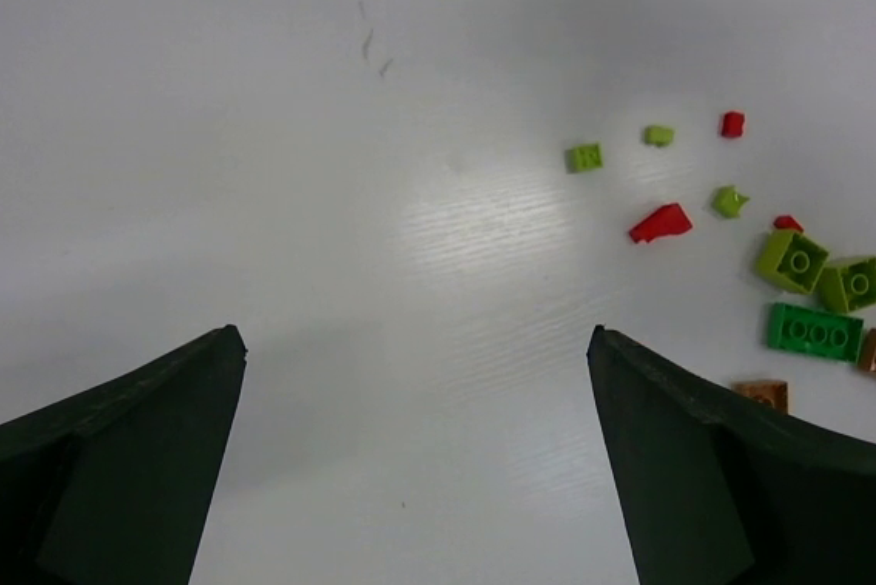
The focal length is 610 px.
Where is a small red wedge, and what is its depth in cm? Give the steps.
Pixel: (662, 221)
Edges: (628, 232), (687, 215)
Span in pixels = √((687 - 628)² + (232 - 215)²) = 61 px
Actual span ≈ 3.8 cm
Depth = focal length · actual span / span in pixels = 610 · 3.8 / 61 = 38.0 cm
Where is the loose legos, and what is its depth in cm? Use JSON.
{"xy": [816, 334], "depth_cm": 40.6}
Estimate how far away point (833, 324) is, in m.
0.41
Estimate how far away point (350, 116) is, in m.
0.36
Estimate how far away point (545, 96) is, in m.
0.38
